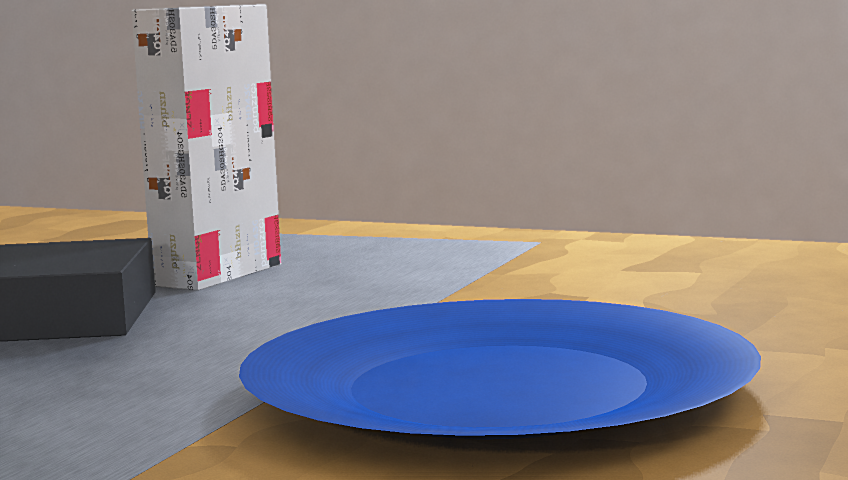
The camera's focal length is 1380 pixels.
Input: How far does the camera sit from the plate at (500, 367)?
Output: The plate at (500, 367) has a depth from the camera of 66.5 cm.
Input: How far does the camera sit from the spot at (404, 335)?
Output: The spot at (404, 335) has a depth from the camera of 71.1 cm.
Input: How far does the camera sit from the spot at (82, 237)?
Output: The spot at (82, 237) has a depth from the camera of 112.4 cm.
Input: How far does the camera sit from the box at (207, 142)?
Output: The box at (207, 142) has a depth from the camera of 89.3 cm.
